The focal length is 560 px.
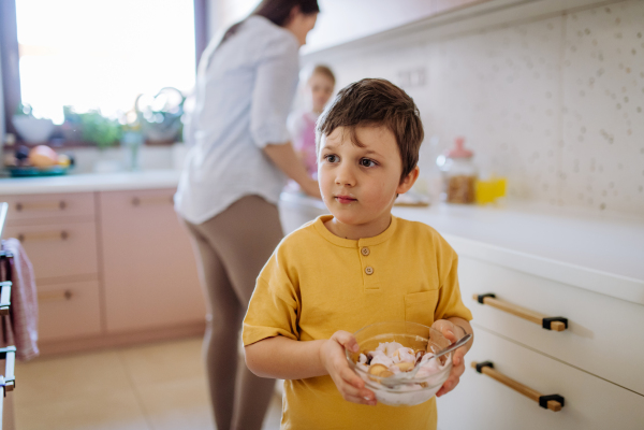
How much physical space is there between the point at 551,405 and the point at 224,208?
0.90m

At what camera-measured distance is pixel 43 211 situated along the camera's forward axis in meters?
2.52

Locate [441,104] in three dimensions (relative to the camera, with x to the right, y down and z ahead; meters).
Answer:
(0.45, -0.41, 2.11)

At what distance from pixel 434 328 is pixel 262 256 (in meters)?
0.77

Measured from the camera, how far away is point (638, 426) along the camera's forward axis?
0.91 m

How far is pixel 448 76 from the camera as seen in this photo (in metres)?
2.06

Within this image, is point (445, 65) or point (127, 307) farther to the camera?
point (127, 307)

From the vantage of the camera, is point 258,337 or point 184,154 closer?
point 258,337

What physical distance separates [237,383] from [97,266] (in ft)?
3.67

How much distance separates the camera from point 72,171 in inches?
123

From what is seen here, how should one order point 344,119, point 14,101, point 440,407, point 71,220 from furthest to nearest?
1. point 14,101
2. point 71,220
3. point 440,407
4. point 344,119

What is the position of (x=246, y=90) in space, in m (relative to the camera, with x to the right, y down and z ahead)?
(-0.20, -0.33, 1.52)

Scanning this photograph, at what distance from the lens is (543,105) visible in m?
1.71

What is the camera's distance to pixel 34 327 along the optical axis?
4.23ft

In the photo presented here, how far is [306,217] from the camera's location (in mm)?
1825

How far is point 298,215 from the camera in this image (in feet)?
6.17

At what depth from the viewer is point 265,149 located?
4.91ft

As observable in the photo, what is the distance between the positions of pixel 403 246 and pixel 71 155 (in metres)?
2.73

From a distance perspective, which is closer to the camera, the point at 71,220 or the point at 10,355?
the point at 10,355

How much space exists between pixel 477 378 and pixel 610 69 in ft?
3.00

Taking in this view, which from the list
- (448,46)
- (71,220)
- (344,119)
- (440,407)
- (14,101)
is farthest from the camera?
(14,101)

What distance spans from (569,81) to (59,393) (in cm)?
217

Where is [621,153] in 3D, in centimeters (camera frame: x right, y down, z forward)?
(81, -17, 151)
